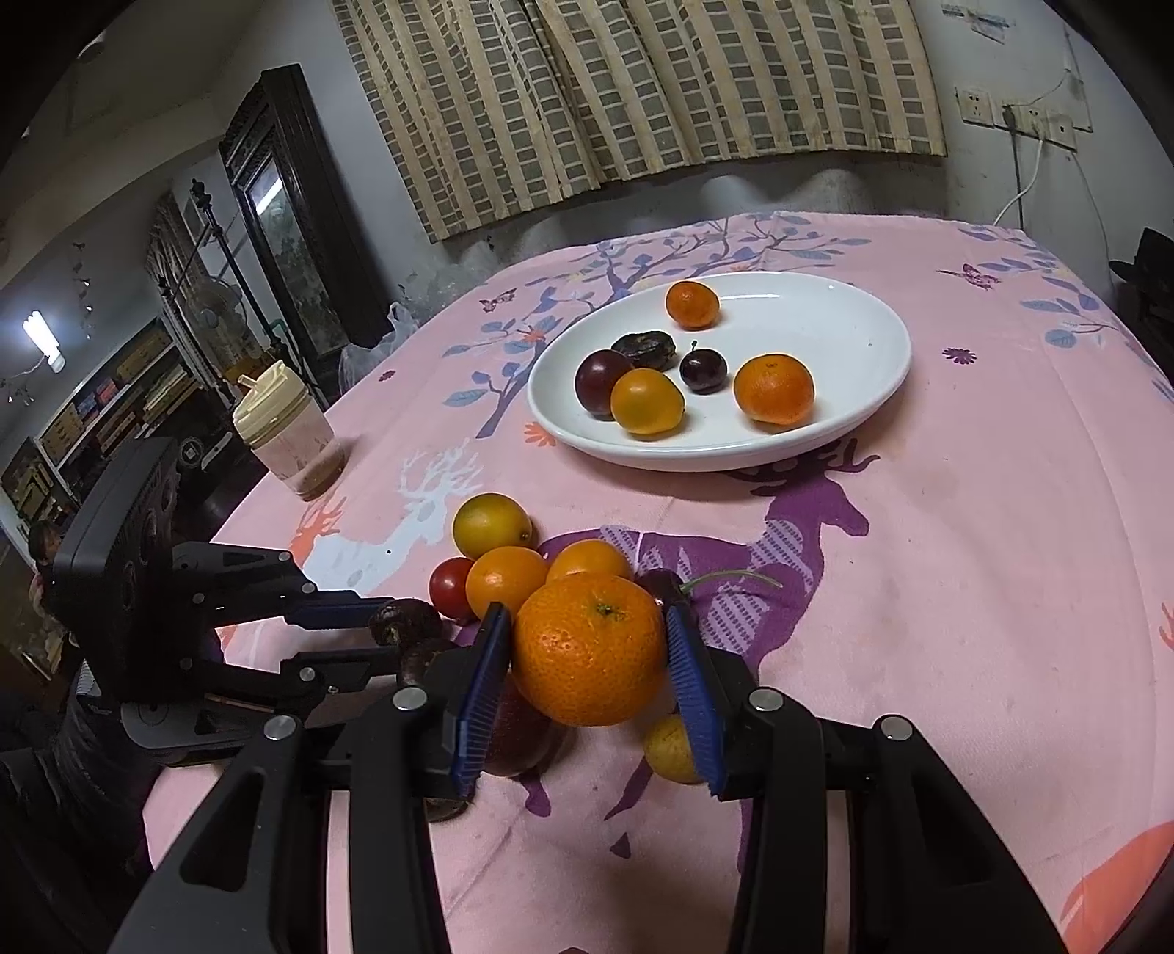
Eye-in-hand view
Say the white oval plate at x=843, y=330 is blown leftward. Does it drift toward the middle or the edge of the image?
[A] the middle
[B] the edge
A
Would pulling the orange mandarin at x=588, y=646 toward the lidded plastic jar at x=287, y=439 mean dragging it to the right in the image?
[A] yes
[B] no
B
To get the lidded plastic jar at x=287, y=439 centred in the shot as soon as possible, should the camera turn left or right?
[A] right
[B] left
B
